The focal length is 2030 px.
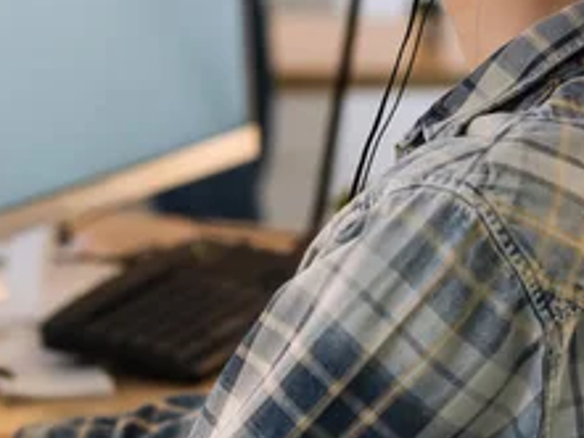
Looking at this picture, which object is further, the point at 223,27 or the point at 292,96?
the point at 292,96

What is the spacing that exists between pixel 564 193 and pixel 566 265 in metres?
0.04

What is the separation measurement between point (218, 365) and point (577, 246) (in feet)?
2.49

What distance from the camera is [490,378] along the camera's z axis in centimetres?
98

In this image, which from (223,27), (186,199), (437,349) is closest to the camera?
(437,349)

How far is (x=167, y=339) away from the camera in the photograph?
1.74 m

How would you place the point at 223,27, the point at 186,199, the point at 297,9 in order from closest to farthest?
the point at 223,27, the point at 186,199, the point at 297,9

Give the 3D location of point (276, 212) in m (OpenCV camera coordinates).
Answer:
(-0.04, -0.02, 4.81)

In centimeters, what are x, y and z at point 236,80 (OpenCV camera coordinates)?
(-6, -14, 211)

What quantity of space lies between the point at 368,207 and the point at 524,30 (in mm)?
159

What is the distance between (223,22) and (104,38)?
20 centimetres

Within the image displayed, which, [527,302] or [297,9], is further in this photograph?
[297,9]

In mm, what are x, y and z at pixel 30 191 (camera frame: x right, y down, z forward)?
(-233, -24, 1806)

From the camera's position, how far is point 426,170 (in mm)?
1025

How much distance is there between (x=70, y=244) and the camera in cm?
216

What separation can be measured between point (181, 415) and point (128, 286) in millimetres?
432

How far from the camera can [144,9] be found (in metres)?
1.94

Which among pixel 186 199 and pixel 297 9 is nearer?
pixel 186 199

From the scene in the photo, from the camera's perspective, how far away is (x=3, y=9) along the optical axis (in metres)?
1.75

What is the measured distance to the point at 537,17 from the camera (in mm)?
1134

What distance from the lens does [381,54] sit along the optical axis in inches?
134

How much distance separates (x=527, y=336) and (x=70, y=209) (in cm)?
93

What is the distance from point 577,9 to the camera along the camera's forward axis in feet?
3.62
